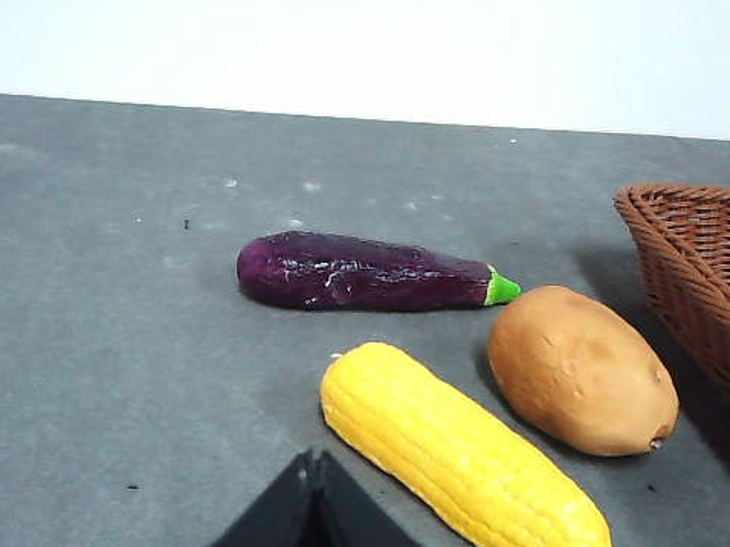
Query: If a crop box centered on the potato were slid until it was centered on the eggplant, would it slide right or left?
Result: left
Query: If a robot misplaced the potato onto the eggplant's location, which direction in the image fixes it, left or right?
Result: right
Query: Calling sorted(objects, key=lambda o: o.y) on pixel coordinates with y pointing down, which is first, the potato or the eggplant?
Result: the eggplant
